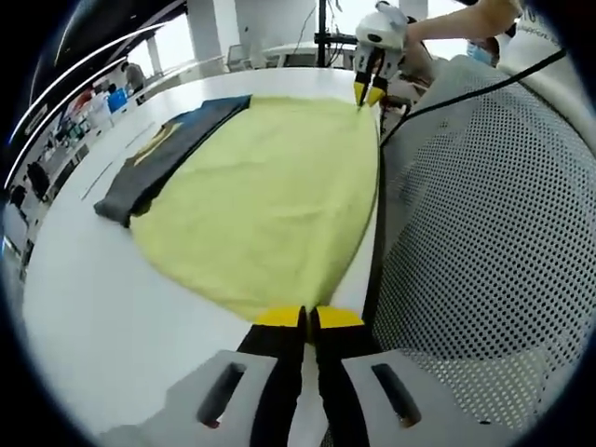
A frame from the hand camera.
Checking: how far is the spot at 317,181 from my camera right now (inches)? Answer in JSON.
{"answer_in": 7.4}

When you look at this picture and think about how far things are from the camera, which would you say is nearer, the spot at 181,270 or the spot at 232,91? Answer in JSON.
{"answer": "spot at 181,270"}

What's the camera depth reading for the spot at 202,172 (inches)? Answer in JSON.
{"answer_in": 8.1}

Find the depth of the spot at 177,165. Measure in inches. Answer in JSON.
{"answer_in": 8.7}

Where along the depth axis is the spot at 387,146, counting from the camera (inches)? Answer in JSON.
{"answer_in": 8.9}

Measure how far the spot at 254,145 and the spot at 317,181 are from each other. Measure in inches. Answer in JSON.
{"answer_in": 4.1}

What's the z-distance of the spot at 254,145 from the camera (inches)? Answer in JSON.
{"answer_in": 9.1}

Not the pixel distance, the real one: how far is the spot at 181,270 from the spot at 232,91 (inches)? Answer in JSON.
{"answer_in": 18.9}

